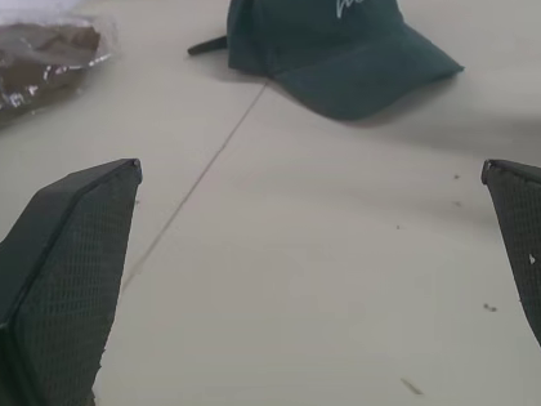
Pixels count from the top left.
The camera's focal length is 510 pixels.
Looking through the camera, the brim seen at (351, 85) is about 18 inches away.
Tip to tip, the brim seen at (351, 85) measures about 5 inches.
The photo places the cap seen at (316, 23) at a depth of 19 inches.
